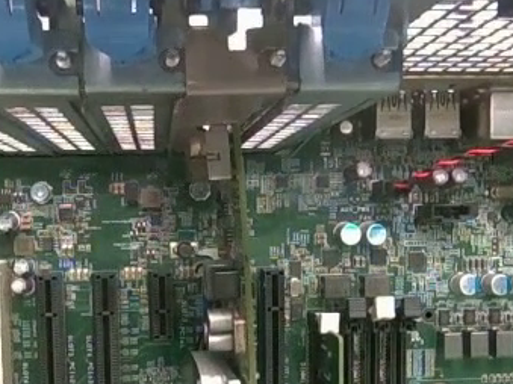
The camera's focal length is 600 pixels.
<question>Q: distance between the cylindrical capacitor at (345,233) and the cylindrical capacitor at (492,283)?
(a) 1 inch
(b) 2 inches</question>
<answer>b</answer>
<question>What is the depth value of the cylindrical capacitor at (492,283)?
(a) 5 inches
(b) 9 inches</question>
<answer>b</answer>
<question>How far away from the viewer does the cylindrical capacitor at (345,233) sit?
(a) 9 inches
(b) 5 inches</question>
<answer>a</answer>
